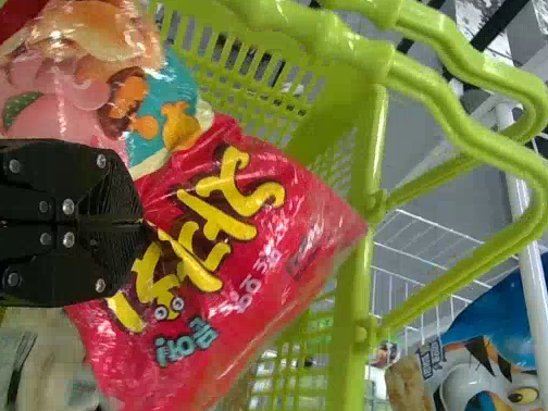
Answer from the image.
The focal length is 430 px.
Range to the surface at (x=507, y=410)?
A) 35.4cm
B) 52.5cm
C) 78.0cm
A

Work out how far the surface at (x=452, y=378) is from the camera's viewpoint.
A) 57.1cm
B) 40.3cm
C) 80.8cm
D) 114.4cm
B

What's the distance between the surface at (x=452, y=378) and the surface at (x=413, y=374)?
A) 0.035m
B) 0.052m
B

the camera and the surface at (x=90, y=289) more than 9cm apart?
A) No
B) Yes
B

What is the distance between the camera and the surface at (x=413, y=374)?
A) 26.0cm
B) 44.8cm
B

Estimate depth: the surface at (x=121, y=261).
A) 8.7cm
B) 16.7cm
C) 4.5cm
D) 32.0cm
B

